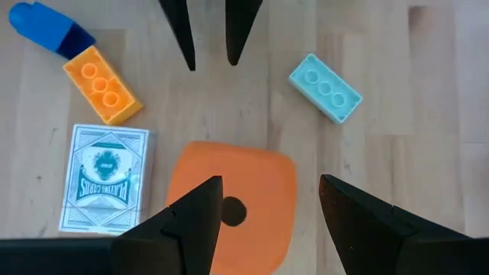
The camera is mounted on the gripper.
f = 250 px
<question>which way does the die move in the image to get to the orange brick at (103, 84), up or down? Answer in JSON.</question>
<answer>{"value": "up"}</answer>
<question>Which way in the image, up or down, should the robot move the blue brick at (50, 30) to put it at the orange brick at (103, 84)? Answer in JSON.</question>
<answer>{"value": "down"}</answer>
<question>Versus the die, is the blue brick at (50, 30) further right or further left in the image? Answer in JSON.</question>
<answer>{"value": "left"}</answer>
